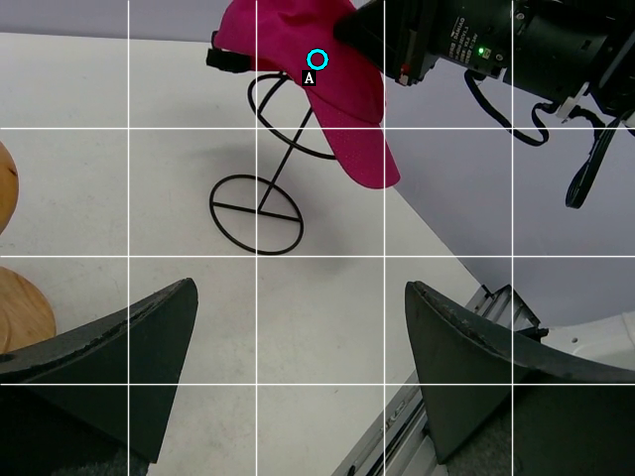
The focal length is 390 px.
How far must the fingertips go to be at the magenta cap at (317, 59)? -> 278 millimeters
